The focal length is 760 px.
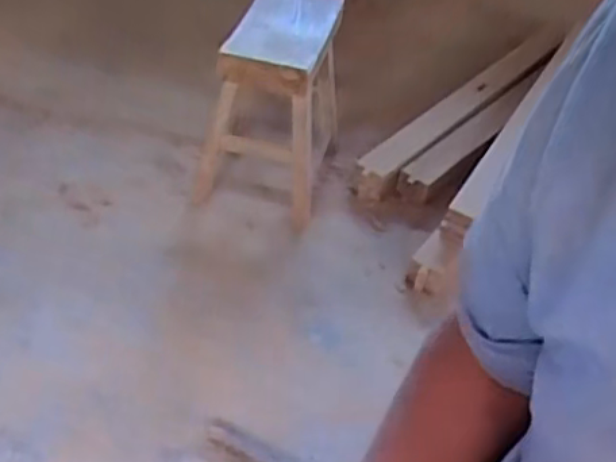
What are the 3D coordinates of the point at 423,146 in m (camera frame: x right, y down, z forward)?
(0.283, -0.208, 1.890)

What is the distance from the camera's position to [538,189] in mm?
272

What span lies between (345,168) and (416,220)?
0.24 meters

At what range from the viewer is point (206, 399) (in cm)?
173.4

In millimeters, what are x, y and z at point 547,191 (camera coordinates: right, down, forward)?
(82, -14, 266)

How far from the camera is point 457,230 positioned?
1715mm

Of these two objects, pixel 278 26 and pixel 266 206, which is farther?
pixel 266 206

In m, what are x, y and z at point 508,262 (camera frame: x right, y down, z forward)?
(0.081, 0.013, 0.311)

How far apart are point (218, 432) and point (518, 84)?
1.21 meters

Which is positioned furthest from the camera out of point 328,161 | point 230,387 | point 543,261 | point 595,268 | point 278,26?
point 328,161

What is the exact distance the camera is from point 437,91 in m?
2.21

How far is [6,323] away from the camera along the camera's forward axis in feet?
5.43

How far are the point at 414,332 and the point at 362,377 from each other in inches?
6.39

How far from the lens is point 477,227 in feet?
1.13

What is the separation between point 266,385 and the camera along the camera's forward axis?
1.77m

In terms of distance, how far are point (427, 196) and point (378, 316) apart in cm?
33.3

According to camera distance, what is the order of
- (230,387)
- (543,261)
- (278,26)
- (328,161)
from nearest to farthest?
(543,261) < (278,26) < (230,387) < (328,161)

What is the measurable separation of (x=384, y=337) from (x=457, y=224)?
318mm

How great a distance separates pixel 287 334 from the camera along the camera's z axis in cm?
176.1

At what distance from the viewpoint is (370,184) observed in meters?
1.88

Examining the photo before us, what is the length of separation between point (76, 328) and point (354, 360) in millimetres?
649

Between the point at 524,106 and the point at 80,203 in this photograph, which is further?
the point at 524,106

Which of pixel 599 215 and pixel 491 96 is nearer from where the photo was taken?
pixel 599 215
